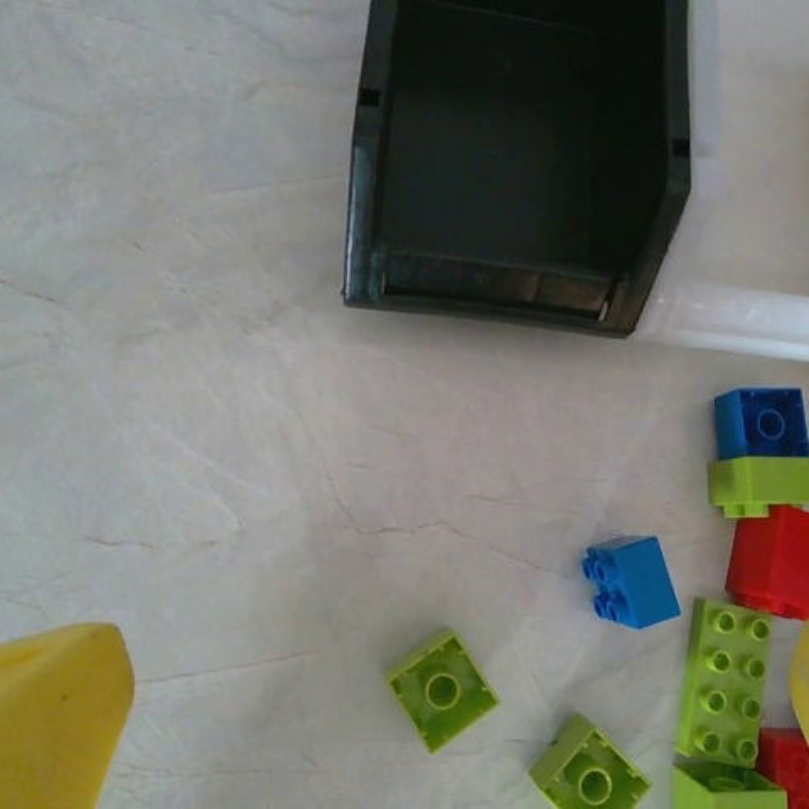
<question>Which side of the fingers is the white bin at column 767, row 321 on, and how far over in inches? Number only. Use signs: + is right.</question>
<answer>5</answer>
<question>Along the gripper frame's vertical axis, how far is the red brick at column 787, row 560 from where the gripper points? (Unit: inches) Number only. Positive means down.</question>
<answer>4</answer>
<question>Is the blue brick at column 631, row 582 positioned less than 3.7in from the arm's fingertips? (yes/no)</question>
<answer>No.</answer>
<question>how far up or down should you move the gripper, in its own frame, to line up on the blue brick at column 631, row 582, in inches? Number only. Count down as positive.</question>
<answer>4</answer>
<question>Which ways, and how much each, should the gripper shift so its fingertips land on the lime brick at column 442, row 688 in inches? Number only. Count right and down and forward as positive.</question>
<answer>[0, 5, 4]</answer>
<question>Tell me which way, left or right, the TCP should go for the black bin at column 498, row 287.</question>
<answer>right</answer>
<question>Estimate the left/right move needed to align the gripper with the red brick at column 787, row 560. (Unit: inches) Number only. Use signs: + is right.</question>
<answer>5</answer>
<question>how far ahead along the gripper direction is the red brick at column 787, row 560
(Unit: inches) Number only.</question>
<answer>6</answer>
